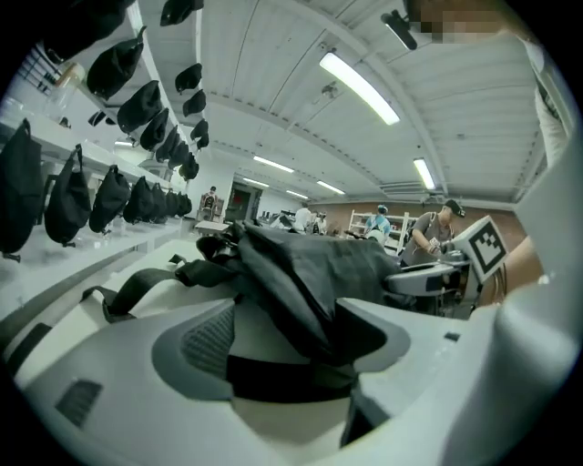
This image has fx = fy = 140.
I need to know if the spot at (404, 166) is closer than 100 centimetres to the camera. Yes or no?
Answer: no
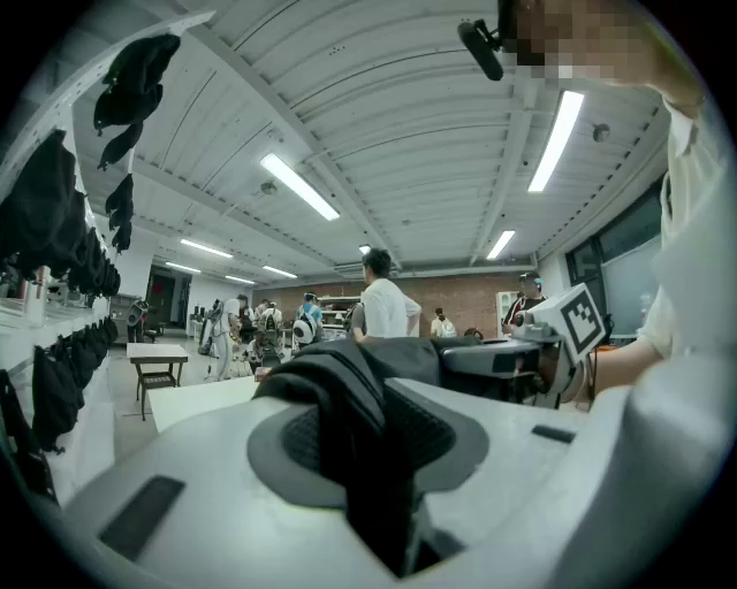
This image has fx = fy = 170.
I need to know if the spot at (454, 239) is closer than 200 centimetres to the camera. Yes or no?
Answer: no
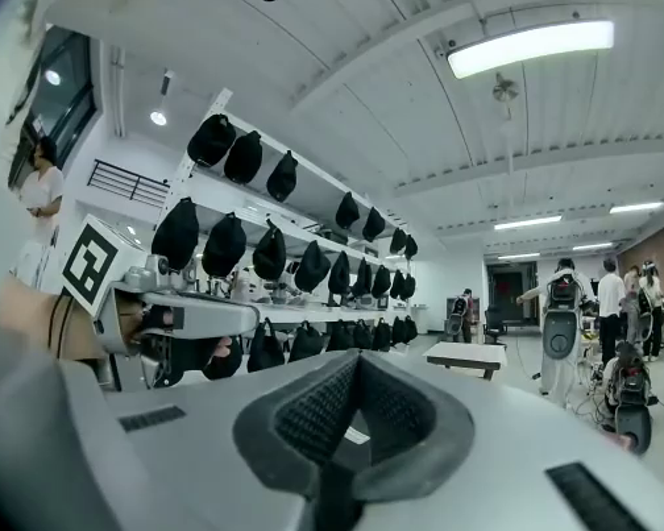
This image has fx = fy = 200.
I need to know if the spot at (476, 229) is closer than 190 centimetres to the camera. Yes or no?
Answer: no
